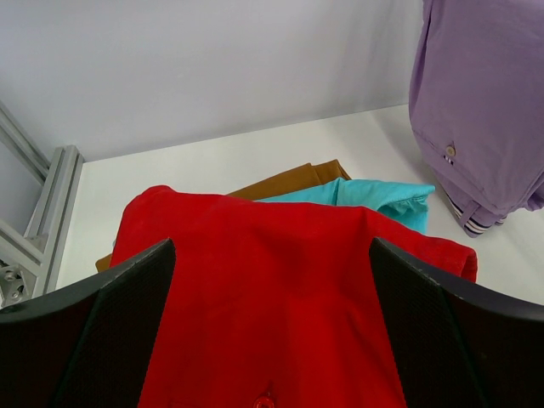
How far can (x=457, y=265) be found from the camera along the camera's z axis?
6.90 inches

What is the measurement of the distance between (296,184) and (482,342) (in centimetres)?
24.2

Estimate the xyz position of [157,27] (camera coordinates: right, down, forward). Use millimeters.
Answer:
(-190, -290, 533)

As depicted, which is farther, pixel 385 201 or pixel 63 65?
pixel 63 65

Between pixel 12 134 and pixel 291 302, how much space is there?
2.131 feet

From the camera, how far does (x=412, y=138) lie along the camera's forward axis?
2.119 feet

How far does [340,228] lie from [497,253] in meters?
0.37

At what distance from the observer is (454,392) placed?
0.267 ft

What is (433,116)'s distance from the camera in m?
0.47

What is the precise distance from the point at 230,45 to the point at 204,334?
0.51 metres

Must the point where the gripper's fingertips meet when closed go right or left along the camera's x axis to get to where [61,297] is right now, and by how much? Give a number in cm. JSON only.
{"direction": "left", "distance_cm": 5.3}

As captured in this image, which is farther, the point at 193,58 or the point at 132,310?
the point at 193,58

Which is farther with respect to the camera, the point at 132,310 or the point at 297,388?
the point at 297,388

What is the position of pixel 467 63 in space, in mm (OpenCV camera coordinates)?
(224, -167, 383)

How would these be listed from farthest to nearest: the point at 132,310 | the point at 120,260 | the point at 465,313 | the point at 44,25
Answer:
the point at 44,25 > the point at 120,260 > the point at 132,310 > the point at 465,313

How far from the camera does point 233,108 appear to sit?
0.67 m

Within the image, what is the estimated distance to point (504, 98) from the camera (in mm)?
349

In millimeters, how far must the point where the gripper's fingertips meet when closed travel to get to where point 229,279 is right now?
96

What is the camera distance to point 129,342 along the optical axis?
0.340 ft

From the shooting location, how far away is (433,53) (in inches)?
16.91

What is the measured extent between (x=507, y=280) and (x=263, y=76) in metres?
0.52

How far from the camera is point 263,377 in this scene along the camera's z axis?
0.22 meters

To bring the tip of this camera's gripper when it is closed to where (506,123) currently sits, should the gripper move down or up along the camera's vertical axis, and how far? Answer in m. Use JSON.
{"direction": "up", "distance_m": 0.108}

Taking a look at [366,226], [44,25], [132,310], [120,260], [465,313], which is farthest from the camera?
[44,25]

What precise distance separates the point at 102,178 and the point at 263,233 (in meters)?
0.54

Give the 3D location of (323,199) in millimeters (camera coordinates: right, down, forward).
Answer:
(39, -6, 270)

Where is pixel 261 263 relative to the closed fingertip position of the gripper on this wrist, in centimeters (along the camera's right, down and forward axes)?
(-0.8, 2.2, 8.4)
